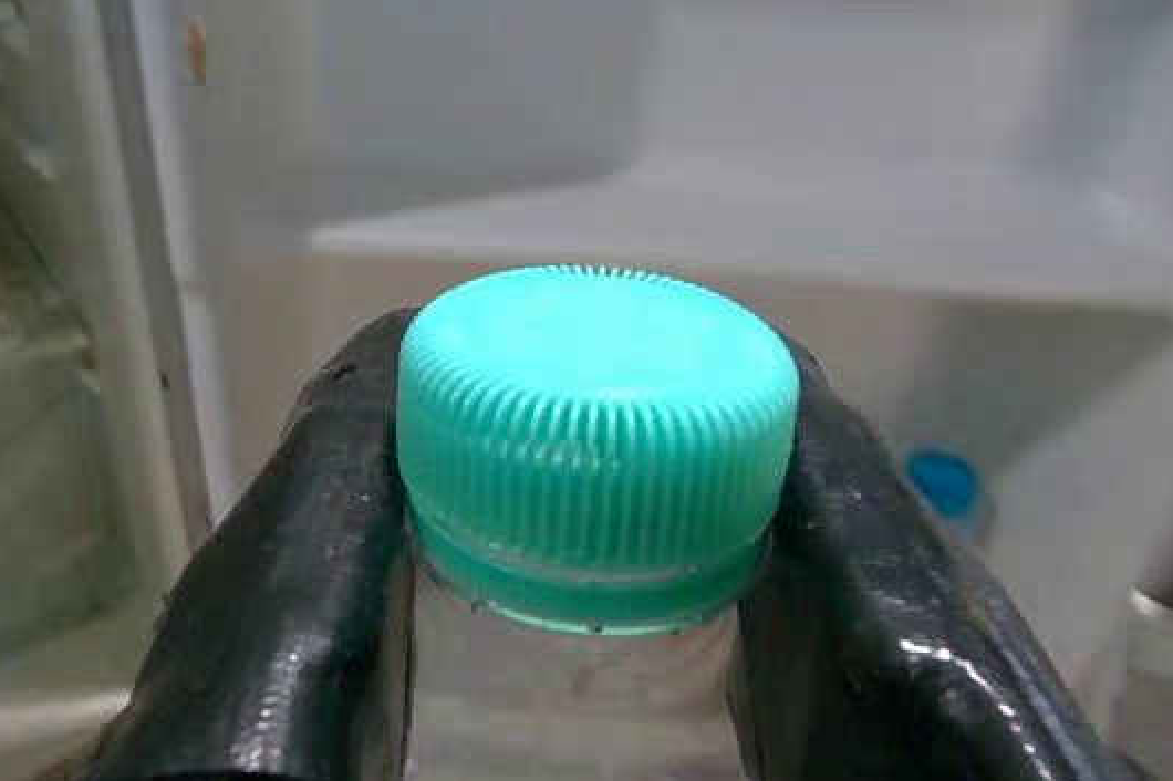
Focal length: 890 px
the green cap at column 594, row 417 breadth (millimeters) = 29
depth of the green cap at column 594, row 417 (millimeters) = 60
